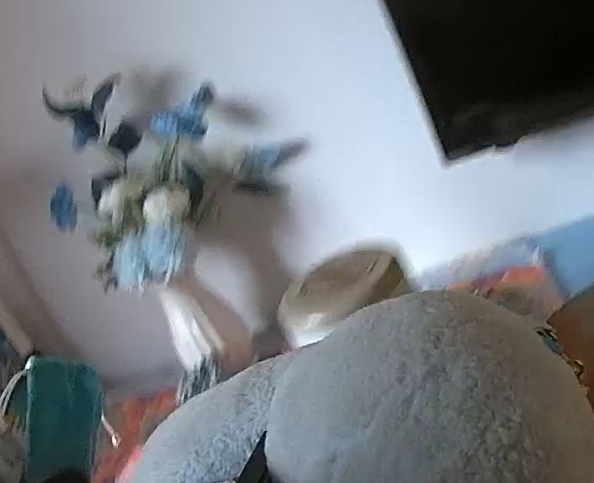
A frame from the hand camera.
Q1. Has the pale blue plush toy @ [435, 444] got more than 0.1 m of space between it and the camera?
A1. no

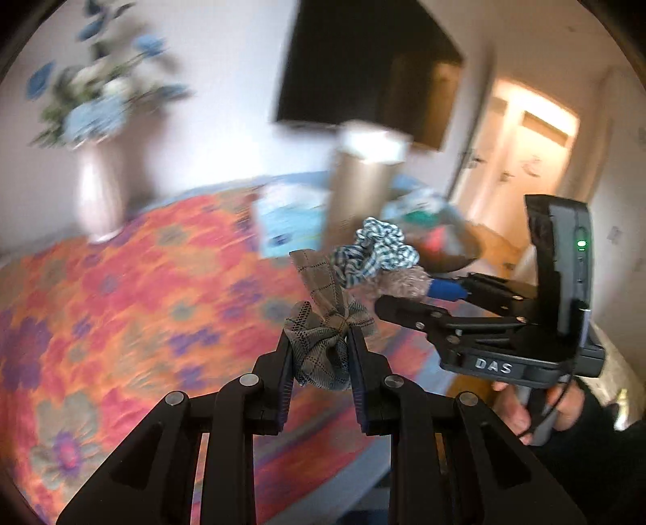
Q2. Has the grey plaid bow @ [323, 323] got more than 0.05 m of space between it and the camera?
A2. yes

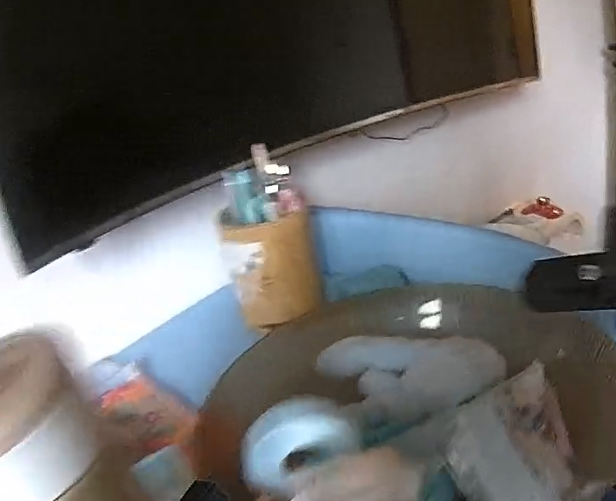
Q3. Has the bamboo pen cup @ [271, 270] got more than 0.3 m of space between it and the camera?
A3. yes

